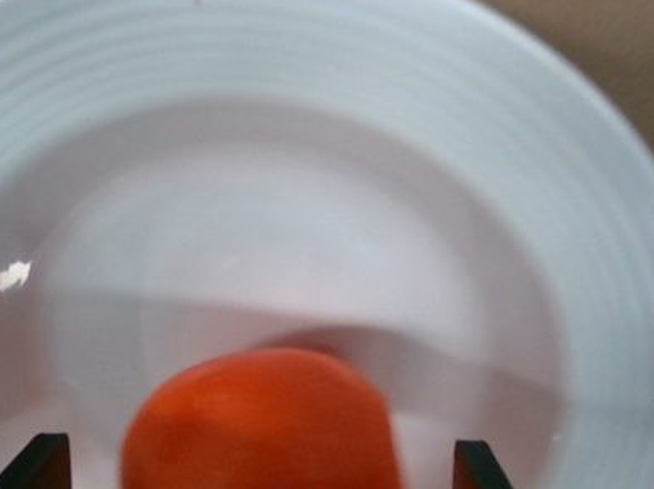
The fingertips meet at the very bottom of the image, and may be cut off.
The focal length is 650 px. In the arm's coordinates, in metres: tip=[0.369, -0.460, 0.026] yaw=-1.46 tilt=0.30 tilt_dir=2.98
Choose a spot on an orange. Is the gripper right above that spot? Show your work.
Orange: at (265, 483)
Spot straight below the gripper: (262, 475)
Error right in the picture ≈ 0.004 m
Error up in the picture ≈ 0.020 m
Picture right, in the arm's axes = (cos(yaw), sin(yaw)) = (cos(-1.46), sin(-1.46)) = (0.111, -0.994)
Picture up, in the arm's axes = (-sin(yaw), cos(yaw)) = (0.994, 0.111)
Move = error right × picture right + error up × picture up = 0.004 × (0.111, -0.994) + 0.020 × (0.994, 0.111) = (0.020, -0.002) m
Goal = tip + move = (0.369, -0.460) + (0.020, -0.002) = (0.389, -0.462) m
Distance to move = √(0.020² + (-0.002)²) = 0.02010 m
Lined up (within 0.02 m)? 0.02010 ≥ 0.02, so no
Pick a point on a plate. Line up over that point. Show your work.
Plate: at (265, 7)
Spot straight below the gripper: (262, 475)
Error right in the picture ≈ 0.004 m
Error up in the picture ≈ 0.112 m
Picture right, in the arm's axes = (cos(yaw), sin(yaw)) = (cos(-1.46), sin(-1.46)) = (0.111, -0.994)
Picture up, in the arm's axes = (-sin(yaw), cos(yaw)) = (0.994, 0.111)
Move = error right × picture right + error up × picture up = 0.004 × (0.111, -0.994) + 0.112 × (0.994, 0.111) = (0.112, 0.008) m
Goal = tip + move = (0.369, -0.460) + (0.112, 0.008) = (0.481, -0.452) m
Distance to move = √(0.112² + 0.008²) = 0.112 m
Lined up before the move (within 0.02 m)? 0.112 ≥ 0.02, so no
